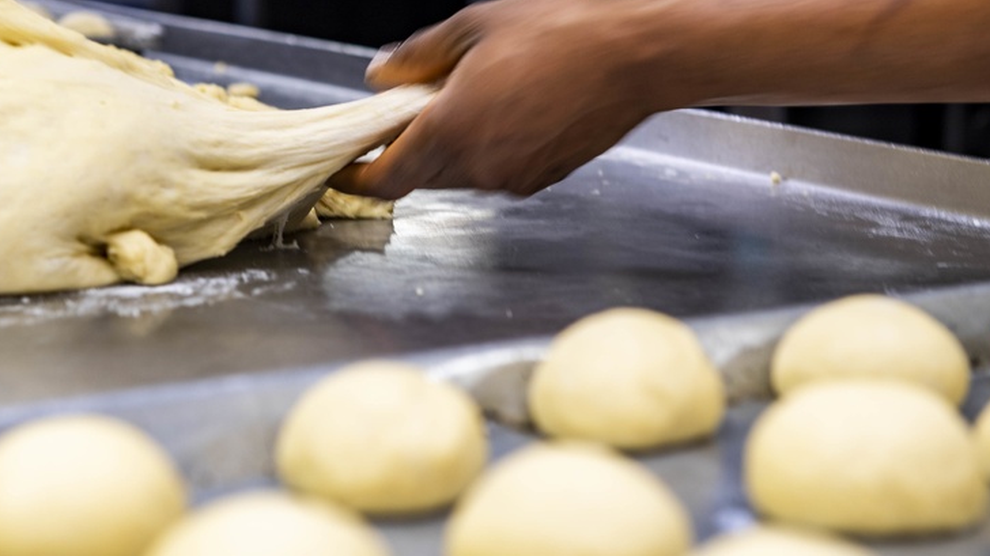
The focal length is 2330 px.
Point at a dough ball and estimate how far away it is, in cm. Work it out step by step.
Position in the image: (866, 461)
Endpoints: (744, 450), (983, 472)
Size in pixels = √((983 − 744)² + (472 − 450)²) = 240 px
True size ≈ 8.2 cm
Depth = focal length × true size ÷ size in pixels = 2330 × 8.2 ÷ 240 = 79.6 cm
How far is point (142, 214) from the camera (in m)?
1.005
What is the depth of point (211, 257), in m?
1.040
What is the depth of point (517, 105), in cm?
97.2
